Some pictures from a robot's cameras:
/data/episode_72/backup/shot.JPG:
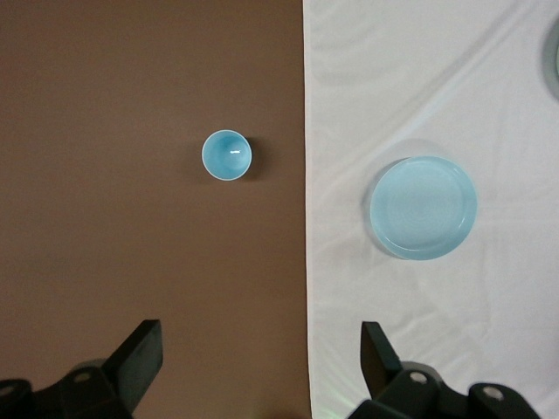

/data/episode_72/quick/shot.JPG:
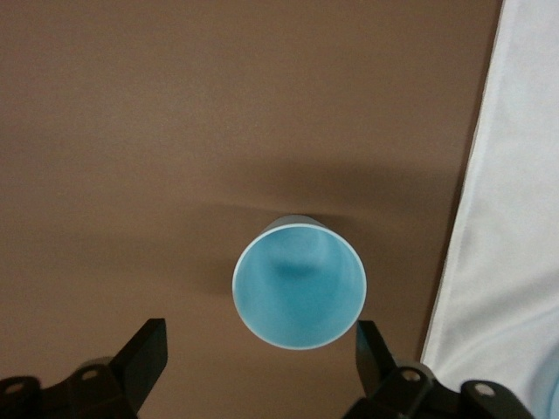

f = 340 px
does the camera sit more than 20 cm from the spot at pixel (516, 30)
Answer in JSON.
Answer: {"result": true}
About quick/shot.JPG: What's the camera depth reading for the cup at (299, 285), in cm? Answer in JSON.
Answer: {"result_cm": 26.6}
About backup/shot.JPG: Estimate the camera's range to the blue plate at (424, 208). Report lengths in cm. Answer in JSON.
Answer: {"result_cm": 59.3}
